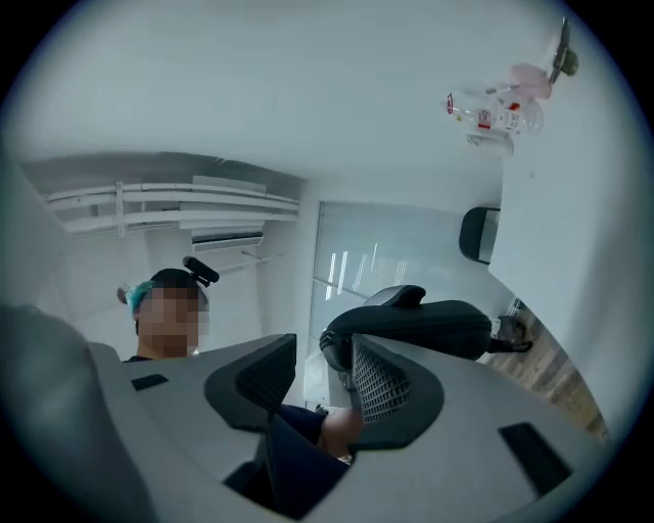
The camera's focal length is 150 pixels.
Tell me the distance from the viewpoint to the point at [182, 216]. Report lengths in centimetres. approx. 109.4 cm
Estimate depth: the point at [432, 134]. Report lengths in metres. approx. 0.523 m
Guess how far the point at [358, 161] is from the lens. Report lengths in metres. approx. 1.127 m
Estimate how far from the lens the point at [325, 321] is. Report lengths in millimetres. approx. 2318 mm
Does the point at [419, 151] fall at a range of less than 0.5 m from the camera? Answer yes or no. no
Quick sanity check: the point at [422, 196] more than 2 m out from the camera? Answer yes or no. no
